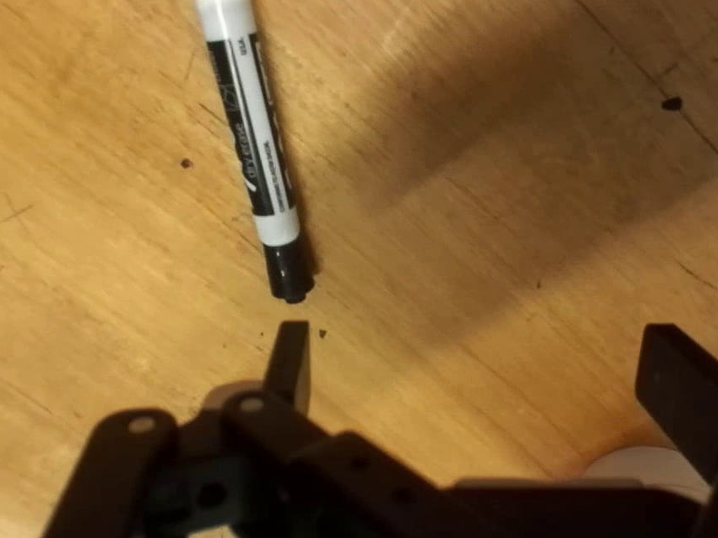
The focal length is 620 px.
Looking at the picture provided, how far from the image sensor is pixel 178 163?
0.246 m

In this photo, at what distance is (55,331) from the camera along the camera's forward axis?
0.297m

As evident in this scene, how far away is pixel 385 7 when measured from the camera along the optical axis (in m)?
0.208

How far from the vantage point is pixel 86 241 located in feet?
0.884

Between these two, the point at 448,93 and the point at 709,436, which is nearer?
the point at 709,436

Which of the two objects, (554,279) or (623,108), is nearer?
(623,108)

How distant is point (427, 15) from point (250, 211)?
102 mm

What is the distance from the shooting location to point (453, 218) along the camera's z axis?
0.241m

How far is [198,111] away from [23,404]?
0.640 feet

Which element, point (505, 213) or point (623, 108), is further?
point (505, 213)

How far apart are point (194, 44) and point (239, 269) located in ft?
0.305

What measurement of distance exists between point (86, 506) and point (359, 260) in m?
0.175

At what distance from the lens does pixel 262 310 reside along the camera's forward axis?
274mm

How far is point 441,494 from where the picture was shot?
0.086m

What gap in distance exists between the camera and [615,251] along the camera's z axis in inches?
9.39

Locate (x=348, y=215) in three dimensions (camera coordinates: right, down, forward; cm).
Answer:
(-0.4, -2.2, 24.7)

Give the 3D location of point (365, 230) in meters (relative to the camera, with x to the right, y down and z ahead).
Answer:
(0.003, -0.016, 0.249)

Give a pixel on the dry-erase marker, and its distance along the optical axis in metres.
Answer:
(254, 121), 0.215 metres
